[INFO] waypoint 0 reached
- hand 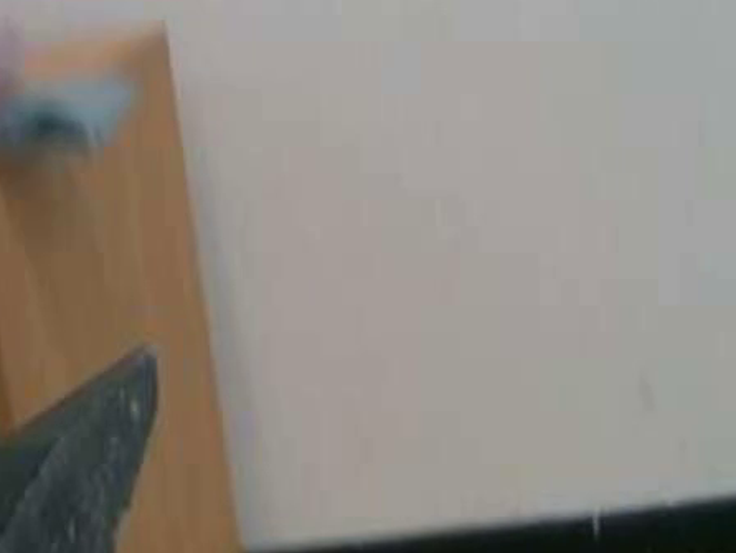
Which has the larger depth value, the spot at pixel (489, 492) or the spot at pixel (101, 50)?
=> The spot at pixel (489, 492).
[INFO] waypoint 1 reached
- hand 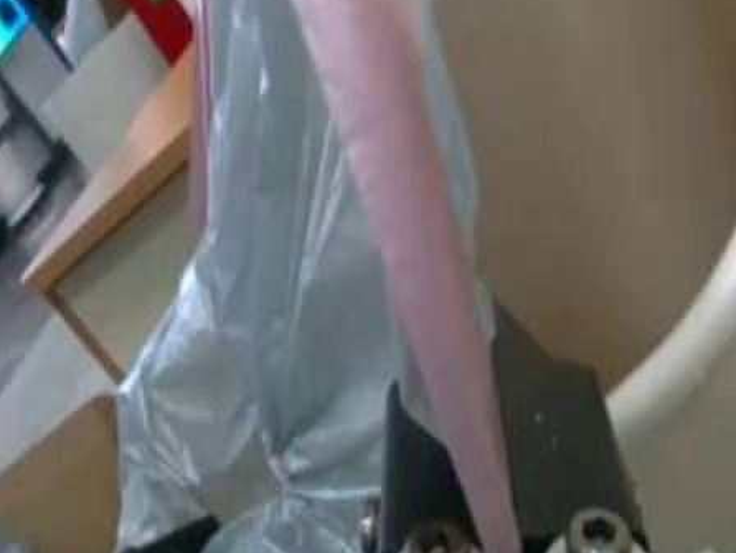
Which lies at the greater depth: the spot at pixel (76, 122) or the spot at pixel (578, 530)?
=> The spot at pixel (76, 122), it's more distant.
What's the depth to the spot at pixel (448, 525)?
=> Estimated at 95 mm.
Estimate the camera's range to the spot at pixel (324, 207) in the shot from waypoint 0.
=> It's about 713 mm away.
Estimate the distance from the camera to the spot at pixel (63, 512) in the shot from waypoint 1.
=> It's about 1254 mm away.
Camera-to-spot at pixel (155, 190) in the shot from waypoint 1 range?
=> Roughly 509 mm from the viewpoint.
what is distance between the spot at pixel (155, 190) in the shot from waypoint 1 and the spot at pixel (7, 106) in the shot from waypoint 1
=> approx 6230 mm
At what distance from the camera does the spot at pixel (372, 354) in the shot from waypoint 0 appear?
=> It's about 750 mm away.
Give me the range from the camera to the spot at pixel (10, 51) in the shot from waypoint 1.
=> It's 6106 mm away.
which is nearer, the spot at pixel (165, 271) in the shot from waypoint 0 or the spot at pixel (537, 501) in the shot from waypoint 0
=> Closer: the spot at pixel (165, 271) in the shot from waypoint 0
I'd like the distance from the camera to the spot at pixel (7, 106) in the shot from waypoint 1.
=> Roughly 6146 mm from the viewpoint.
